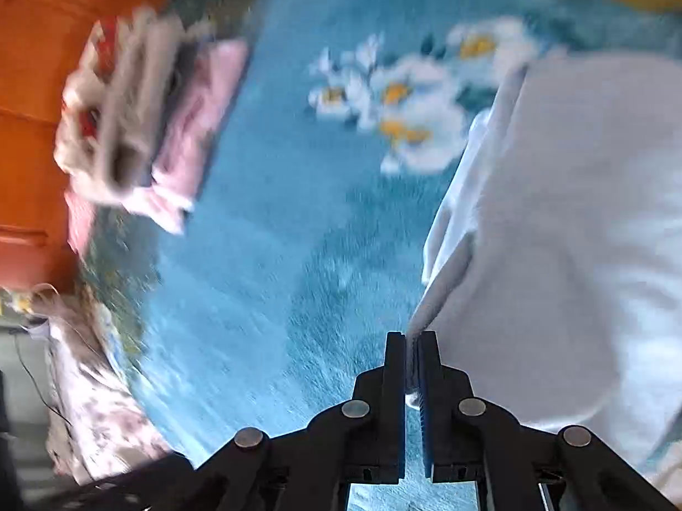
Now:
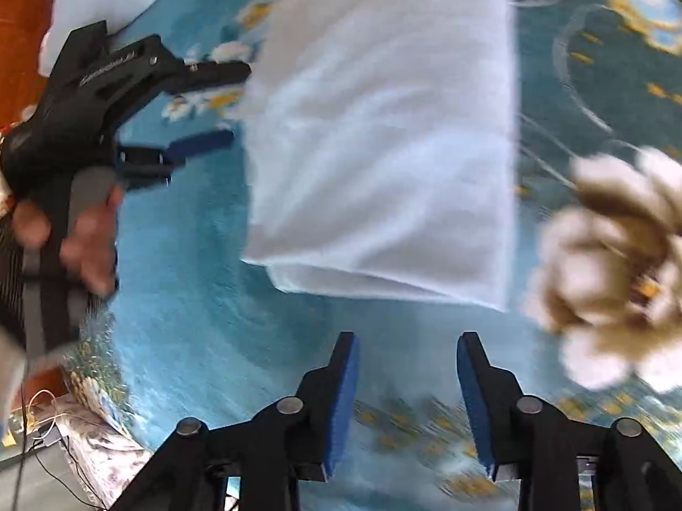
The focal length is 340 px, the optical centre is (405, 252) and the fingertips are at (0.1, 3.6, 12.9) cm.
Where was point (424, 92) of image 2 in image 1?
[673, 294]
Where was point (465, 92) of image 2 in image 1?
out of view
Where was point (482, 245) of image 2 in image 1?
[630, 450]
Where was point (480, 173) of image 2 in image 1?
[667, 393]
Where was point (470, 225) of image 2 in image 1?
[631, 430]
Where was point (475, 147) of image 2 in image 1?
[679, 372]
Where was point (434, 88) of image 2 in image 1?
out of view
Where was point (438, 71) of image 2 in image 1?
out of view
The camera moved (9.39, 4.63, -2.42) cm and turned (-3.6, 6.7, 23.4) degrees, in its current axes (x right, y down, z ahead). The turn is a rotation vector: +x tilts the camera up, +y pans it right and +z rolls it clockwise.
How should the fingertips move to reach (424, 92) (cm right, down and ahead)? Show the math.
Match in image 1: (673, 294)
Lens distortion: too large to triangulate
Estimated depth ≈ 14.6 cm
Right of the camera ≈ 0.9 cm
Down from the camera ≈ -7.5 cm
From the fingertips = (right, down, depth) - fingertips = (0.9, -7.5, 14.6) - (0.1, 3.6, 12.9) = (0.8, -11.1, 1.7) cm
Is that point where the fingertips would close? no
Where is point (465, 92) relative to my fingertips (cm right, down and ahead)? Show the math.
Match in image 1: out of view, so can't triangulate
Estimated depth ≈ 14.7 cm
Right of the camera ≈ 2.9 cm
Down from the camera ≈ -7.6 cm
From the fingertips = (right, down, depth) - fingertips = (2.9, -7.6, 14.7) - (0.1, 3.6, 12.9) = (2.8, -11.2, 1.8) cm
Is that point where the fingertips would close? no
